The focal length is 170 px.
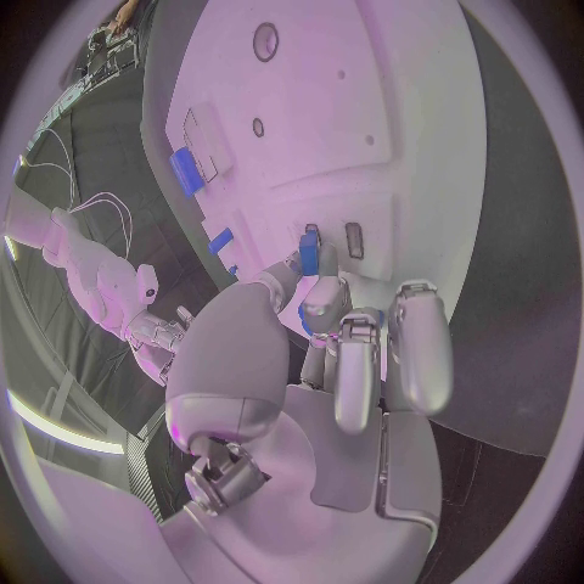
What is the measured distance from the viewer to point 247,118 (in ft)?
0.335

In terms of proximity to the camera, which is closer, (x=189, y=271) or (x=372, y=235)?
(x=372, y=235)

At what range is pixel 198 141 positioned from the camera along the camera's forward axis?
0.137 metres

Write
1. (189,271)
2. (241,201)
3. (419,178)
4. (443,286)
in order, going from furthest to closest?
1. (189,271)
2. (241,201)
3. (443,286)
4. (419,178)

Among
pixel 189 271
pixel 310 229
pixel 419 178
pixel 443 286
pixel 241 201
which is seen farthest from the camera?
pixel 189 271

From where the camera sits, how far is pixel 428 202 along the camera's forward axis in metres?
0.068

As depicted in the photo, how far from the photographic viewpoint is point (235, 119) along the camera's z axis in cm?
11.1

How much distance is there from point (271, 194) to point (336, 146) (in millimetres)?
81

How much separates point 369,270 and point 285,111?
107 millimetres

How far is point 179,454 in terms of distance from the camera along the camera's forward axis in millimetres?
722

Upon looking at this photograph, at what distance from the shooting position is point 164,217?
81.2 centimetres

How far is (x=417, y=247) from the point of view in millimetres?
87

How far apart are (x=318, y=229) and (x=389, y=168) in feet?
0.219

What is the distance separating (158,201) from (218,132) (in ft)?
3.355

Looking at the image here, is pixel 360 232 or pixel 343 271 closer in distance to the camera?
pixel 360 232

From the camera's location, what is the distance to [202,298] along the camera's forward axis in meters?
1.201

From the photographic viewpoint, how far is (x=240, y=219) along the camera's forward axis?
0.203 m

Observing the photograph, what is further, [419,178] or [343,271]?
[343,271]

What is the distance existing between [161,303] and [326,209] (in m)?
1.219

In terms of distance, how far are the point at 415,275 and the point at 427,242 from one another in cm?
2.4

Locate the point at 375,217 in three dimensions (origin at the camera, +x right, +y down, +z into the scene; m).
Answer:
(0.049, -0.038, 0.091)

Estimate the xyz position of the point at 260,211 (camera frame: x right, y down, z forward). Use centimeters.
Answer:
(-3.8, -7.4, 17.3)

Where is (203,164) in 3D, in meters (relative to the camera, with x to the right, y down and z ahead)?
(-0.108, -0.122, 0.157)
